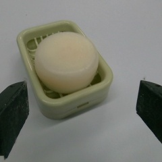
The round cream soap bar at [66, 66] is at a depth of 14 cm.
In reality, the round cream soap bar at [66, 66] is 7 cm wide.
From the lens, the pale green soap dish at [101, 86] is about 15 cm away.
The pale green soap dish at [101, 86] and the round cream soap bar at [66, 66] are 4 cm apart.
